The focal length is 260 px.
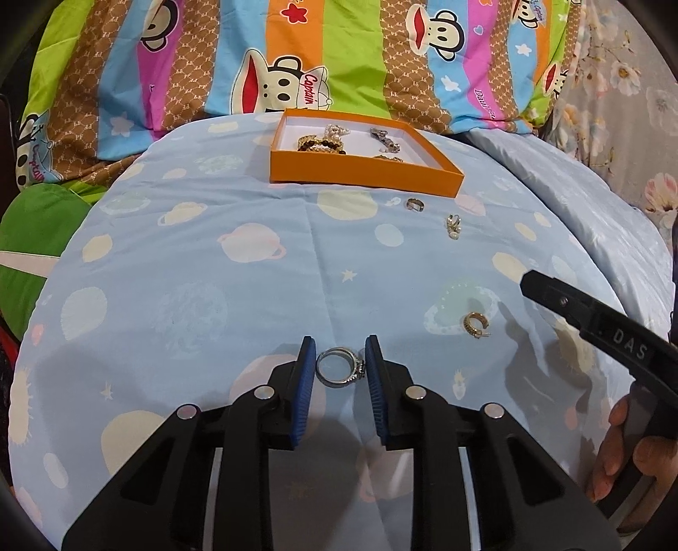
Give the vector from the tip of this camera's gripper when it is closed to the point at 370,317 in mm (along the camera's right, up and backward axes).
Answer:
(19, 10, -22)

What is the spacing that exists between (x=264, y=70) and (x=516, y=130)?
2.559ft

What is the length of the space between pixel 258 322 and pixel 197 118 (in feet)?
1.656

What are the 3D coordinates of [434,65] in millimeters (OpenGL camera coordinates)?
(256, 562, -498)

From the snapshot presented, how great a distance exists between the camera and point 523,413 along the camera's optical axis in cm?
11.5

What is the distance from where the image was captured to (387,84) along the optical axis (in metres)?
0.484

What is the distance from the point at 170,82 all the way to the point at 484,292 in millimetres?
692

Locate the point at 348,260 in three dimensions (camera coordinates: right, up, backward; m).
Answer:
(0.007, 0.011, -0.181)

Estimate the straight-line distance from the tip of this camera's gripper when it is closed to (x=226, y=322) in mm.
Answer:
63

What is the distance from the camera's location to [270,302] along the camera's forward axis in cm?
14.9

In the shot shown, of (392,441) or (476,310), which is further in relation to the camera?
(476,310)

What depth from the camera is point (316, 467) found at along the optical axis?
0.306 ft

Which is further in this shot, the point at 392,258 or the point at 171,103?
the point at 171,103

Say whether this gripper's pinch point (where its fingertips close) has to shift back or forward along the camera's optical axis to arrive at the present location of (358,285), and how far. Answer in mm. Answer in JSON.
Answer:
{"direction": "forward", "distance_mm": 36}

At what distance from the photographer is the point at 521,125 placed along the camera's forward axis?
0.641 meters

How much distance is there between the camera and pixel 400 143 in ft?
1.237

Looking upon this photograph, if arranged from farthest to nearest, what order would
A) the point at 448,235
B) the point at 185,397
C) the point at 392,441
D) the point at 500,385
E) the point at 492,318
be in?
the point at 448,235 → the point at 492,318 → the point at 500,385 → the point at 185,397 → the point at 392,441

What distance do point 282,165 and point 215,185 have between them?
6.9 centimetres

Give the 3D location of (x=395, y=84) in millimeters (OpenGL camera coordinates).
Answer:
(132, 447, -485)

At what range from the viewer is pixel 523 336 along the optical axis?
0.154m

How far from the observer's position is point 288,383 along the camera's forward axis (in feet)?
0.267

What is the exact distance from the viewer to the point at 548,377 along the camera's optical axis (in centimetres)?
13.3

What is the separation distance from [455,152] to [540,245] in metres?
0.254

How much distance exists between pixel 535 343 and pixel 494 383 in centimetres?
6.0

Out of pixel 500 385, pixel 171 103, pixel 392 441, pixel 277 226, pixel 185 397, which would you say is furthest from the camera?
pixel 171 103

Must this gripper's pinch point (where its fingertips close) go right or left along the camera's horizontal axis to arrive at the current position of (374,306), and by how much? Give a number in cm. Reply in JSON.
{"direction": "right", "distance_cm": 2.2}

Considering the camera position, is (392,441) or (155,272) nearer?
(392,441)
